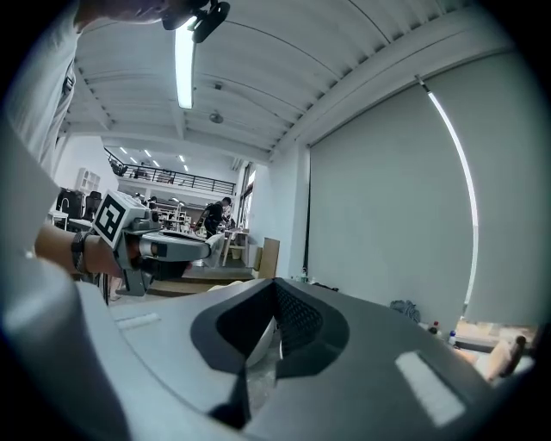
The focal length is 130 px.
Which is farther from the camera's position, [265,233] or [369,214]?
[265,233]

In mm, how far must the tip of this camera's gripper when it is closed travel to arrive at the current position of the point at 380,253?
1216

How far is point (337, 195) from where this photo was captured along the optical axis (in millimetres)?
1410

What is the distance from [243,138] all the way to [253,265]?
266.3 centimetres

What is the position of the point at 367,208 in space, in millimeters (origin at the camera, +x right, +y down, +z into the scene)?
(853, -74, 1074)

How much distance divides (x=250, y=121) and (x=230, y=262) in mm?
2942

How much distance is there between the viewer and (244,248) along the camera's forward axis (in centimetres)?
273.3

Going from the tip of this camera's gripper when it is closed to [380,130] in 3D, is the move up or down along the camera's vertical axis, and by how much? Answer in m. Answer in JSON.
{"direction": "up", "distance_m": 0.897}

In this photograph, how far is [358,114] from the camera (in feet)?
3.757

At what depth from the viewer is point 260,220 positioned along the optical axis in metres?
2.959

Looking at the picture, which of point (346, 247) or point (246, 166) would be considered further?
point (246, 166)

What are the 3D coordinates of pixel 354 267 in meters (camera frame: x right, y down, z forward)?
(0.758, 0.490, 1.105)

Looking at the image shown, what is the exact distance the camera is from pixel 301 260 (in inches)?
69.86

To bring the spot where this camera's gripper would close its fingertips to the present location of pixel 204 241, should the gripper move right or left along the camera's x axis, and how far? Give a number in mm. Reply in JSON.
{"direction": "left", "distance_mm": 109}

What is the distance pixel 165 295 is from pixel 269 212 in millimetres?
2224

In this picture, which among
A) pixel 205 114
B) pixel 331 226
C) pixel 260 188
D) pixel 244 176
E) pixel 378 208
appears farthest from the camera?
pixel 244 176

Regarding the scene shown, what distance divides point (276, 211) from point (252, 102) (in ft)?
5.739

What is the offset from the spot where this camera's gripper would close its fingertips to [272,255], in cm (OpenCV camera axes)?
(-5.1, 60.4, 205.7)

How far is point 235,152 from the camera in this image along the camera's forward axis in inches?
96.98

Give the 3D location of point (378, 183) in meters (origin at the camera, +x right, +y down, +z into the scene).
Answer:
(0.926, -0.305, 0.983)

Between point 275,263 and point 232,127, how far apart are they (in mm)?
2491

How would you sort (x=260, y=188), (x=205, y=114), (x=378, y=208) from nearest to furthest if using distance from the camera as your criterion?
(x=378, y=208) → (x=205, y=114) → (x=260, y=188)

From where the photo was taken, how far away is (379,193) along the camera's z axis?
973 millimetres

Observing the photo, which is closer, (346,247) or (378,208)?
(378,208)

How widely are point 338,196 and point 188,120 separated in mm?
2711

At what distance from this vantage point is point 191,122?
1.802m

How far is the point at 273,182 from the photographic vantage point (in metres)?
2.580
